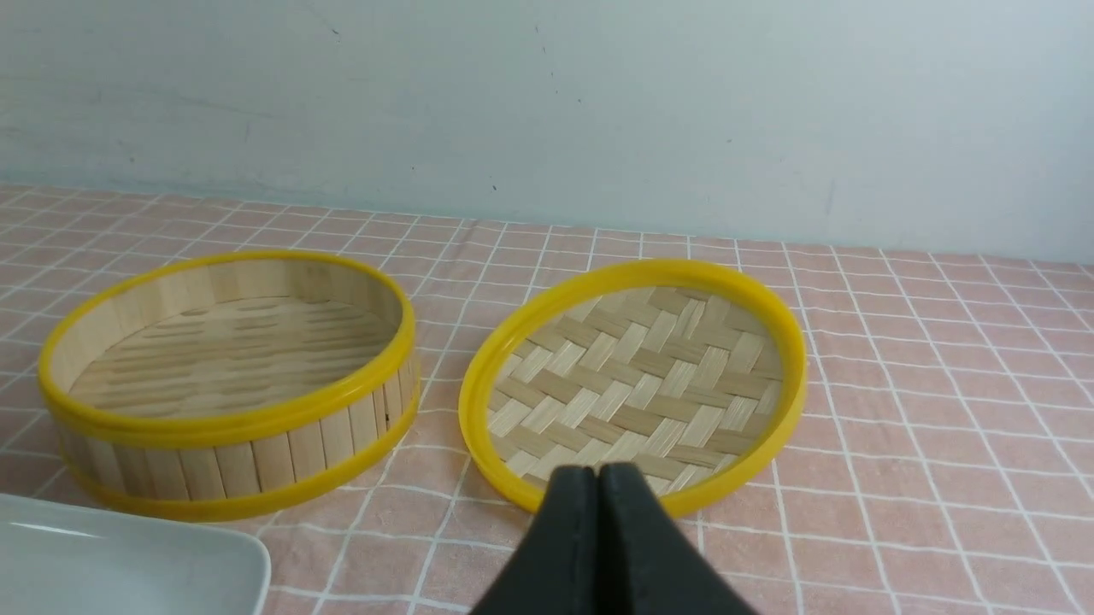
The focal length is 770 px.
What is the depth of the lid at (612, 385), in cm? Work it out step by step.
Actual size ≈ 22.0 cm
Opposite edges: (464, 381), (803, 391)
Size in pixels = √((803 − 464)² + (391 − 381)²) = 339 px
Distance from the camera = focal length × actual size ÷ size in pixels = 770 × 22.0 ÷ 339 = 50.0 cm
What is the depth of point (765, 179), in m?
0.755
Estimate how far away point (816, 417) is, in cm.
53.3
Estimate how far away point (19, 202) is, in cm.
83.8
